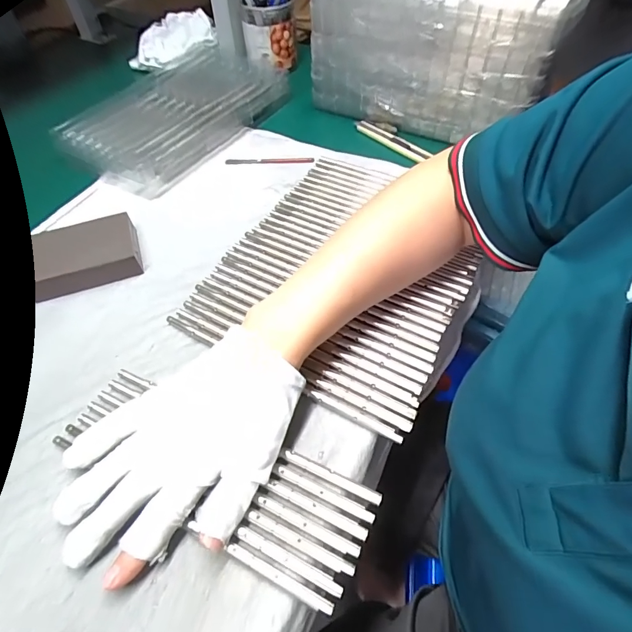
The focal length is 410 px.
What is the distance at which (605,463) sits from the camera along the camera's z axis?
0.593 ft

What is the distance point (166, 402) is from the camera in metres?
0.279

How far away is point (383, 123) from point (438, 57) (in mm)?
103

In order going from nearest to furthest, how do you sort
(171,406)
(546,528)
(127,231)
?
(546,528), (171,406), (127,231)

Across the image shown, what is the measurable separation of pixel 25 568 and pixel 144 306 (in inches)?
7.84

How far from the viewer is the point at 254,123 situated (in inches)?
20.86

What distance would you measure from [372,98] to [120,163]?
1.016ft

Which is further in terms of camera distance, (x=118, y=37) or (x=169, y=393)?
(x=118, y=37)

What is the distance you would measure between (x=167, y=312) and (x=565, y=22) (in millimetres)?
453

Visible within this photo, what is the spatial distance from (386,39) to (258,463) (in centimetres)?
45.7

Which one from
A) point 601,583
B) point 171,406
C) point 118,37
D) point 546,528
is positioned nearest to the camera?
point 601,583

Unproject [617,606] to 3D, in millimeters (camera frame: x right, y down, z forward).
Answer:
(112, 108, 152)

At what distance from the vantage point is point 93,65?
0.721 m

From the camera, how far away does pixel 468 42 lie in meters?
0.416

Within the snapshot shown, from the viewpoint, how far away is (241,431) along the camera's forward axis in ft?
0.839

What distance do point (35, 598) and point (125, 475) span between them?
0.248 ft

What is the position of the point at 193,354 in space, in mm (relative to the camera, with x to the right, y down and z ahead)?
(-100, 31, 331)

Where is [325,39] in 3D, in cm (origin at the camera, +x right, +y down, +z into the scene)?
(1.1, -32.9, 48.5)

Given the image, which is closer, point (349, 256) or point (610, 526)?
point (610, 526)

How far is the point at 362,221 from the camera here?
0.305 metres

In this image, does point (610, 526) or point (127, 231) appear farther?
point (127, 231)

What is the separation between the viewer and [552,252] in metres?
0.247

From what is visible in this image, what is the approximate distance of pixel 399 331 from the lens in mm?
331
